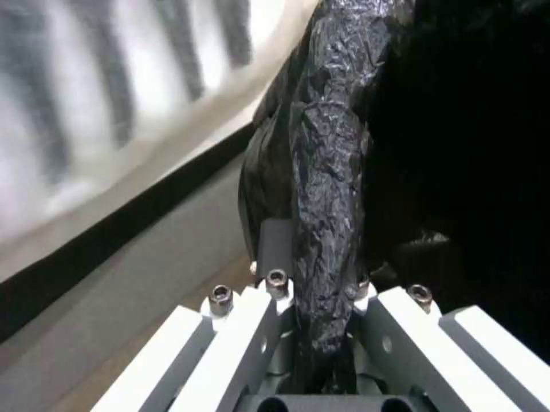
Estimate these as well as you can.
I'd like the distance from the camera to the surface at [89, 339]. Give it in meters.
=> Roughly 0.382 m.
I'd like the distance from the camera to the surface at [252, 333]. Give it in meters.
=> Roughly 0.080 m.
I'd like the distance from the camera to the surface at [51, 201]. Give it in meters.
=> Roughly 0.184 m.
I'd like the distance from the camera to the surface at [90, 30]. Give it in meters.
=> Roughly 0.174 m.
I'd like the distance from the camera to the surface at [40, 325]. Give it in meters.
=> Roughly 0.312 m.
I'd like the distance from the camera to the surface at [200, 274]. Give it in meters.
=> Roughly 0.492 m.
